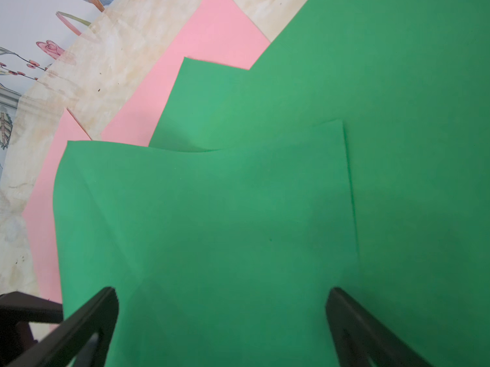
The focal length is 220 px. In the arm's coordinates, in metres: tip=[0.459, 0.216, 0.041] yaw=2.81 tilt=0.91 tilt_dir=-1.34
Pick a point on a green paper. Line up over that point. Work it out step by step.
Green paper: at (217, 236)
Where the gripper would land: (247, 295)
Error right in the picture ≈ -0.018 m
Error up in the picture ≈ 0.028 m
Picture right, in the arm's axes = (cos(yaw), sin(yaw)) = (cos(2.81), sin(2.81)) = (-0.946, 0.326)
Picture up, in the arm's axes = (-sin(yaw), cos(yaw)) = (-0.326, -0.946)
Move = error right × picture right + error up × picture up = -0.018 × (-0.946, 0.326) + 0.028 × (-0.326, -0.946) = (0.008, -0.032) m
Target = tip + move = (0.459, 0.216) + (0.008, -0.032) = (0.467, 0.184) m
Distance to move = √(0.008² + (-0.032)²) = 0.033 m
Lined up before moving (within 0.02 m)? 0.033 ≥ 0.02, so no
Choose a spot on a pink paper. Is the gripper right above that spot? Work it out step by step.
Pink paper: at (219, 37)
Where the gripper would land: (247, 295)
Error right in the picture ≈ -0.021 m
Error up in the picture ≈ 0.168 m
Picture right, in the arm's axes = (cos(yaw), sin(yaw)) = (cos(2.81), sin(2.81)) = (-0.946, 0.326)
Picture up, in the arm's axes = (-sin(yaw), cos(yaw)) = (-0.326, -0.946)
Move = error right × picture right + error up × picture up = -0.021 × (-0.946, 0.326) + 0.168 × (-0.326, -0.946) = (-0.035, -0.166) m
Target = tip + move = (0.459, 0.216) + (-0.035, -0.166) = (0.424, 0.050) m
Distance to move = √((-0.035)² + (-0.166)²) = 0.170 m
Lined up (within 0.02 m)? 0.170 ≥ 0.02, so no
